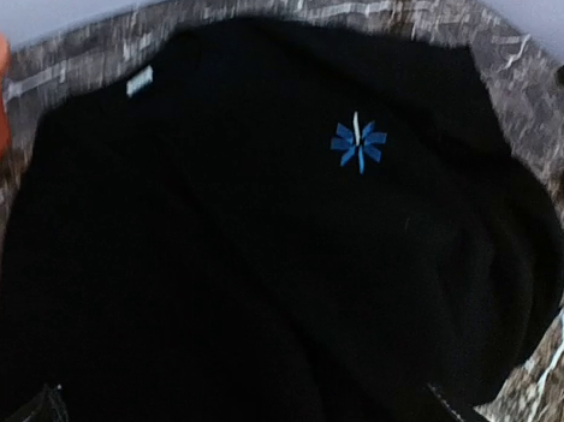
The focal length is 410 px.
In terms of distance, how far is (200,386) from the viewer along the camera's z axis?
24.4cm

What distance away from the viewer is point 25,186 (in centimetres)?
30.1

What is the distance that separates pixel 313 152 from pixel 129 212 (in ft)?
0.544

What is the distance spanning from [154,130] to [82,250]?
12.9cm

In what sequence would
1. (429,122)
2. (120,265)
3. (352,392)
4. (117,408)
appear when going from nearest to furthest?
(117,408) → (352,392) → (120,265) → (429,122)

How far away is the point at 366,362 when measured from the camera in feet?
0.867

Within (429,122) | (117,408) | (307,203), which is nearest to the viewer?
(117,408)

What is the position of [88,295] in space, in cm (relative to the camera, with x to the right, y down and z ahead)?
(-13.4, 6.0, 26.3)

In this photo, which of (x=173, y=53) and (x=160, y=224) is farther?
(x=173, y=53)

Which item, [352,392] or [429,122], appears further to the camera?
[429,122]

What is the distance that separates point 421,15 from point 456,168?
1.008 ft

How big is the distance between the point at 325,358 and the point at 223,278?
91 millimetres

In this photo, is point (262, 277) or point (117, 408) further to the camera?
point (262, 277)

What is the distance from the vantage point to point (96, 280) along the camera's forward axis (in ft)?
0.884

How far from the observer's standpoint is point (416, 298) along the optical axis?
0.973ft

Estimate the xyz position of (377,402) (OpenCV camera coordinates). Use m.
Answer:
(0.065, 0.124, 0.247)

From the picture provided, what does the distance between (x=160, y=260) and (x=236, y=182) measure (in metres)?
0.091

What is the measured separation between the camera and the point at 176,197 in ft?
1.033

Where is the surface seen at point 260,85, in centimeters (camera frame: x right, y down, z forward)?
(-2.0, -12.3, 39.4)

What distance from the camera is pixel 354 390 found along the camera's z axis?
0.253m

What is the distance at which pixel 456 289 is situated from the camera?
1.005 feet

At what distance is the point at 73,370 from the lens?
0.236 metres

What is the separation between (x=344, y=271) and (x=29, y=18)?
0.481 metres
